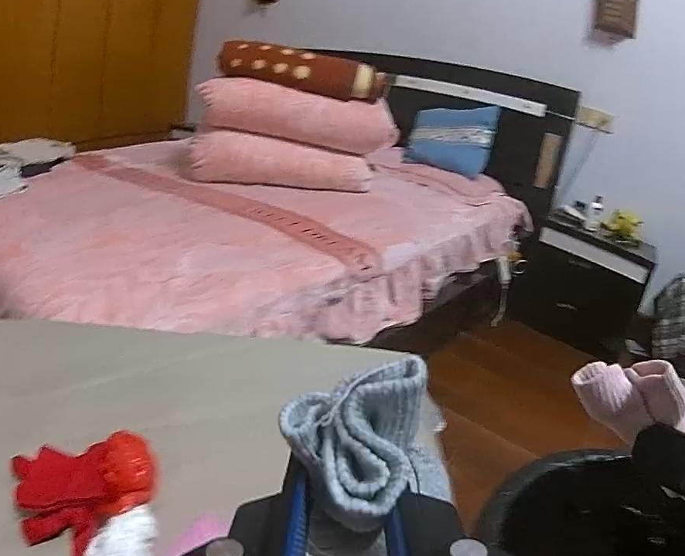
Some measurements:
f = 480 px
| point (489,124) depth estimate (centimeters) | 197 |
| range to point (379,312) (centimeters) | 112 |
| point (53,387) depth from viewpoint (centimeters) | 42 |
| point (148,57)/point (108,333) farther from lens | point (148,57) |
